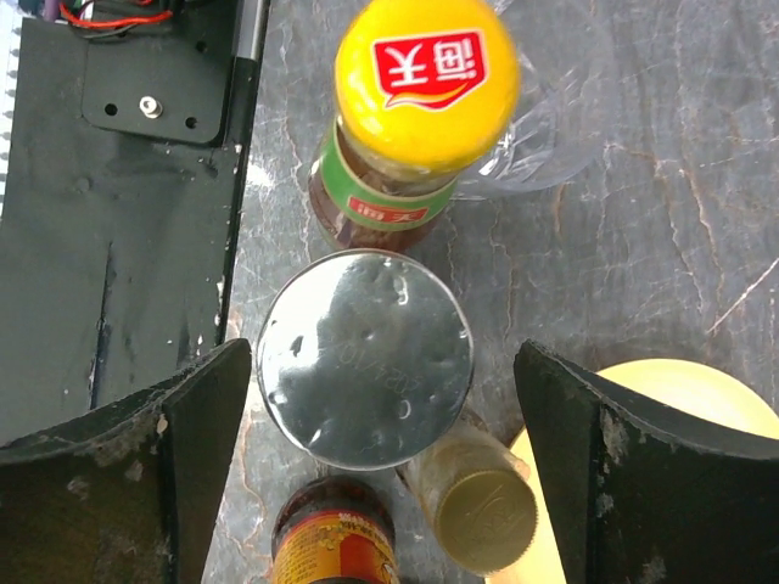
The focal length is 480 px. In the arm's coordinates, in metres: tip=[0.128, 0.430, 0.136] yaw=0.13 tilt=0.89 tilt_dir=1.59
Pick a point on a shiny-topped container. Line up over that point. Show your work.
Shiny-topped container: pixel (366, 349)
Going straight down, the gripper lands at: (380, 350)
Offset right in the picture ≈ -0.007 m
Offset up in the picture ≈ 0.004 m
Picture right, in the arm's axes = (cos(yaw), sin(yaw)) = (cos(0.13), sin(0.13)) = (0.992, 0.130)
Picture up, in the arm's axes = (-sin(yaw), cos(yaw)) = (-0.130, 0.992)
Move = offset right × picture right + offset up × picture up = -0.007 × (0.992, 0.130) + 0.004 × (-0.130, 0.992) = (-0.007, 0.003) m
New position = tip + move = (0.128, 0.430) + (-0.007, 0.003) = (0.121, 0.433) m
Distance to move = √((-0.007)² + 0.003²) = 0.008 m
Already lined up (within 0.02 m)? 0.008 < 0.02, so yes
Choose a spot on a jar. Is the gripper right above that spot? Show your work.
Jar: pixel (426, 69)
Going straight down, the gripper lands at: (380, 350)
Offset right in the picture ≈ -0.001 m
Offset up in the picture ≈ 0.057 m
Picture right, in the arm's axes = (cos(yaw), sin(yaw)) = (cos(0.13), sin(0.13)) = (0.992, 0.130)
Picture up, in the arm's axes = (-sin(yaw), cos(yaw)) = (-0.130, 0.992)
Move = offset right × picture right + offset up × picture up = -0.001 × (0.992, 0.130) + 0.057 × (-0.130, 0.992) = (-0.008, 0.056) m
New position = tip + move = (0.128, 0.430) + (-0.008, 0.056) = (0.120, 0.486) m
Distance to move = √((-0.008)² + 0.056²) = 0.057 m
Lined up (within 0.02 m)? 0.057 ≥ 0.02, so no
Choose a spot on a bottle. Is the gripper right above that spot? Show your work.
Bottle: pixel (475, 495)
Going straight down, the gripper lands at: (380, 350)
Offset right in the picture ≈ 0.022 m
Offset up in the picture ≈ -0.035 m
Picture right, in the arm's axes = (cos(yaw), sin(yaw)) = (cos(0.13), sin(0.13)) = (0.992, 0.130)
Picture up, in the arm's axes = (-sin(yaw), cos(yaw)) = (-0.130, 0.992)
Move = offset right × picture right + offset up × picture up = 0.022 × (0.992, 0.130) + (-0.035) × (-0.130, 0.992) = (0.026, -0.032) m
New position = tip + move = (0.128, 0.430) + (0.026, -0.032) = (0.154, 0.398) m
Distance to move = √(0.026² + (-0.032)²) = 0.041 m
Lined up (within 0.02 m)? 0.041 ≥ 0.02, so no
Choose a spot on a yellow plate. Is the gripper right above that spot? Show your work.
Yellow plate: pixel (694, 388)
Going straight down, the gripper lands at: (380, 350)
Offset right in the picture ≈ 0.199 m
Offset up in the picture ≈ -0.039 m
Picture right, in the arm's axes = (cos(yaw), sin(yaw)) = (cos(0.13), sin(0.13)) = (0.992, 0.130)
Picture up, in the arm's axes = (-sin(yaw), cos(yaw)) = (-0.130, 0.992)
Move = offset right × picture right + offset up × picture up = 0.199 × (0.992, 0.130) + (-0.039) × (-0.130, 0.992) = (0.202, -0.013) m
New position = tip + move = (0.128, 0.430) + (0.202, -0.013) = (0.330, 0.417) m
Distance to move = √(0.202² + (-0.013)²) = 0.202 m
Lined up (within 0.02 m)? 0.202 ≥ 0.02, so no
